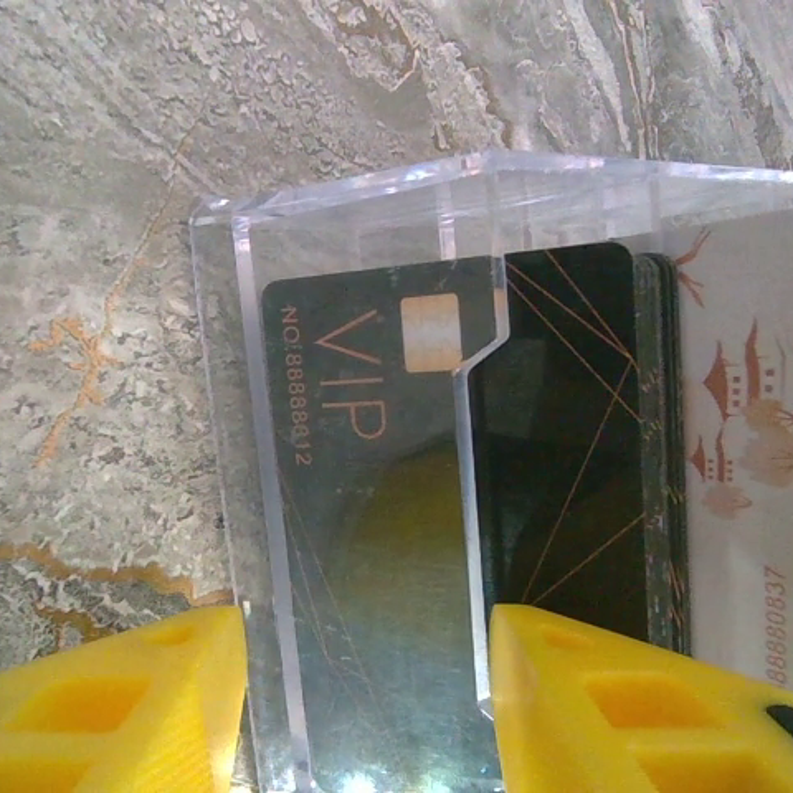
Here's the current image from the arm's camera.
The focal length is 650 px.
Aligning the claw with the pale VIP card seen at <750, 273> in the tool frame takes 5.3 cm right and 4.9 cm up.
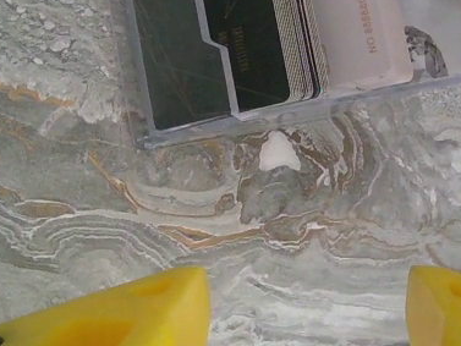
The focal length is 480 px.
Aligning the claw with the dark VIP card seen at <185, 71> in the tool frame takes 4.2 cm left and 1.3 cm up.
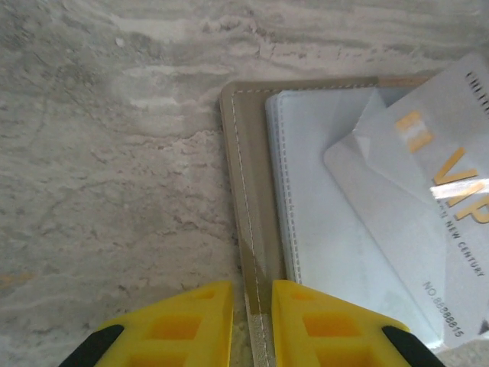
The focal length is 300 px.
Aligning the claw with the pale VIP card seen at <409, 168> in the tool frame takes 5.1 cm right and 3.5 cm up.
